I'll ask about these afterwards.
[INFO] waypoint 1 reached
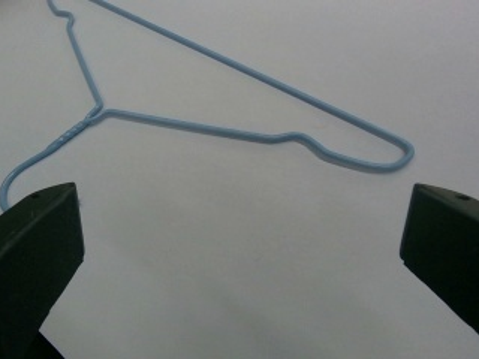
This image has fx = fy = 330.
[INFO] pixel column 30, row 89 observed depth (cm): 26
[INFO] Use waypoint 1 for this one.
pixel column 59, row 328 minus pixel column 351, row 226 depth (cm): -3
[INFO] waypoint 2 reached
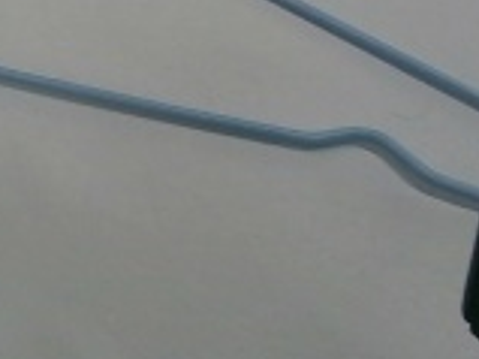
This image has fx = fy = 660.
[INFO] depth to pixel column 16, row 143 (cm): 22
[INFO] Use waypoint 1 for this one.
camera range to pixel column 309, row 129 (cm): 23
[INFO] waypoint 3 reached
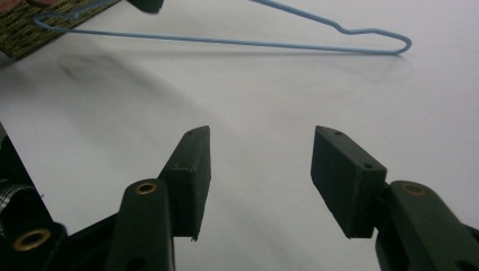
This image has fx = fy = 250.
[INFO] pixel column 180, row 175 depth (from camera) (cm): 7
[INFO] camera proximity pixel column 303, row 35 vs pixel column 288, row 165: pixel column 288, row 165
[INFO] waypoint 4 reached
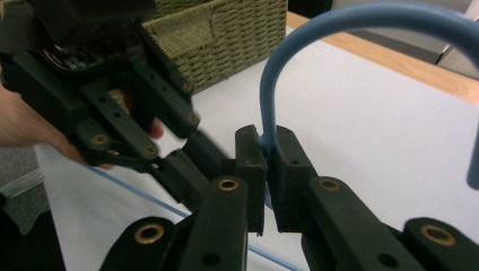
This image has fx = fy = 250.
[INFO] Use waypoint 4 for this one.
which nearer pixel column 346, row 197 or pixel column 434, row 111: pixel column 346, row 197
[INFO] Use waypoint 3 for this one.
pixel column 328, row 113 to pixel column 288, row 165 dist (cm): 6
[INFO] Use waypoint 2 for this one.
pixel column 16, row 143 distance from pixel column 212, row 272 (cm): 8
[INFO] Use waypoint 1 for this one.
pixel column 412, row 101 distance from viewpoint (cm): 25
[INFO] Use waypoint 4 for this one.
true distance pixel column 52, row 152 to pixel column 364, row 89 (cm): 45
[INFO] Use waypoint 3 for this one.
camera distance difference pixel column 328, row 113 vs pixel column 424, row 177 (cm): 4
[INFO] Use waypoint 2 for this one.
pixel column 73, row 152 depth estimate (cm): 22
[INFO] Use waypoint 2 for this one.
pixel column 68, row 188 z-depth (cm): 21
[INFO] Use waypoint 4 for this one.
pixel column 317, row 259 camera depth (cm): 6
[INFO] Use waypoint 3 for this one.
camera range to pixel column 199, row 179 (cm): 8
